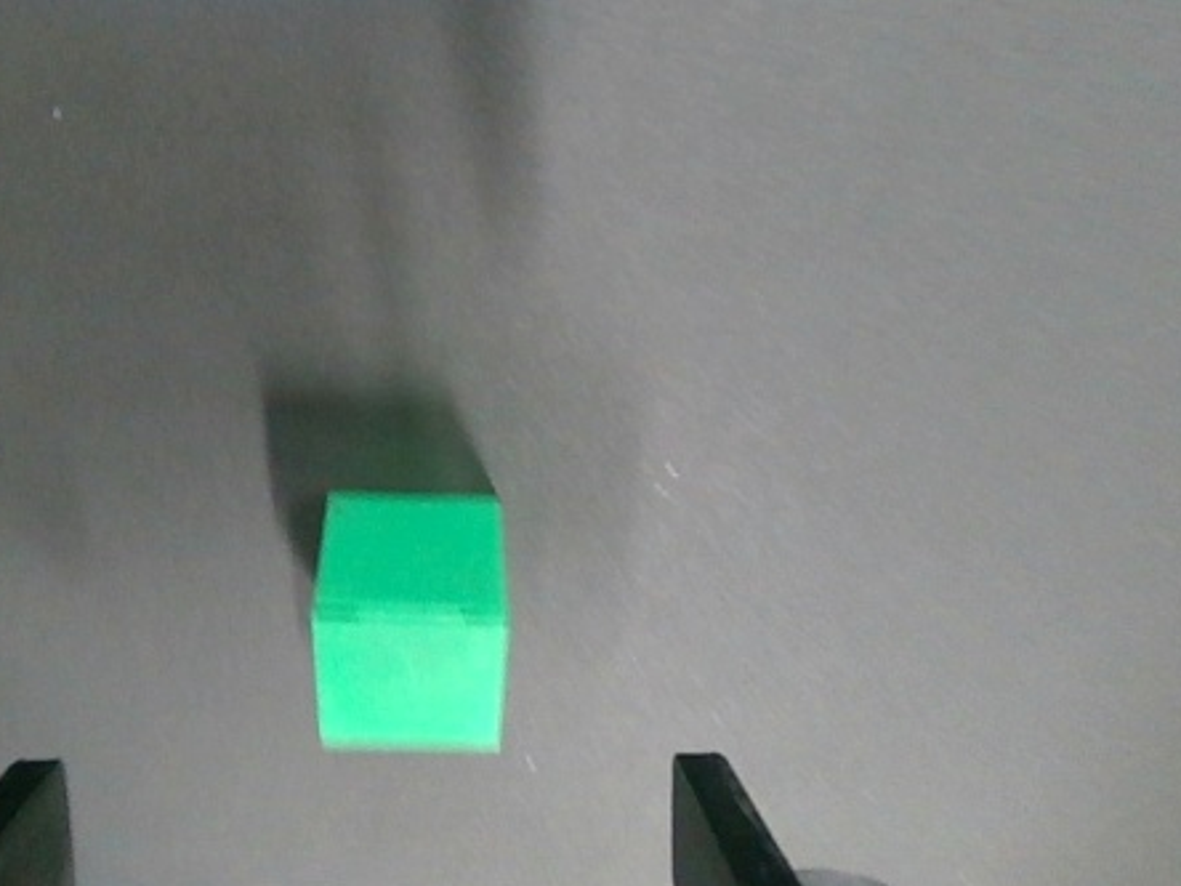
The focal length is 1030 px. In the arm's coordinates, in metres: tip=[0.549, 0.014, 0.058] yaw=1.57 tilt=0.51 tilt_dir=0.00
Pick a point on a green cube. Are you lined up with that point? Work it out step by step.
Green cube: pixel (408, 623)
Where the gripper would land: (381, 682)
Gap right in the image ~ 0.005 m
Gap up in the image ~ 0.013 m
Image right, in the arm's axes = (cos(yaw), sin(yaw)) = (cos(1.57), sin(1.57)) = (0.001, 1.000)
Image up, in the arm's axes = (-sin(yaw), cos(yaw)) = (-1.000, 0.001)
Move = gap right * image right + gap up * image up = 0.005 * (0.001, 1.000) + 0.013 * (-1.000, 0.001) = (-0.013, 0.005) m
New position = tip + move = (0.549, 0.014) + (-0.013, 0.005) = (0.536, 0.019) m
Length of the move = sqrt((-0.013)**2 + 0.005**2) = 0.014 m
Lined up (within 0.02 m)? 0.014 < 0.02, so yes
